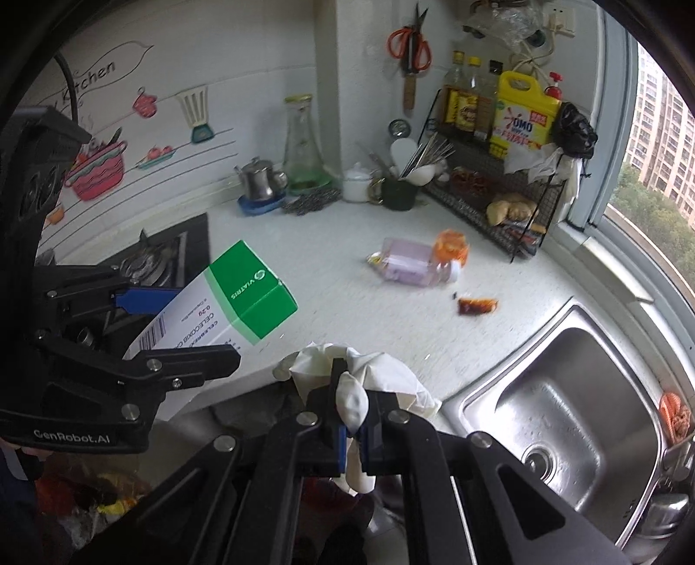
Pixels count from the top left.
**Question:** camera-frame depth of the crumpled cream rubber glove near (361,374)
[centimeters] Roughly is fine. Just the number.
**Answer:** 10

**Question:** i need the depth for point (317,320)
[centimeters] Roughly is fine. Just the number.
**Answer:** 36

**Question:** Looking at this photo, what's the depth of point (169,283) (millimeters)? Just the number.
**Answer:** 361

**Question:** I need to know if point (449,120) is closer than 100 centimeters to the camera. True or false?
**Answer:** True.

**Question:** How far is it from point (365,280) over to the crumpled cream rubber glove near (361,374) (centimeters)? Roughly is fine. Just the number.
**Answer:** 32

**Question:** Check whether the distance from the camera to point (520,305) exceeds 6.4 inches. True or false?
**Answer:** True.

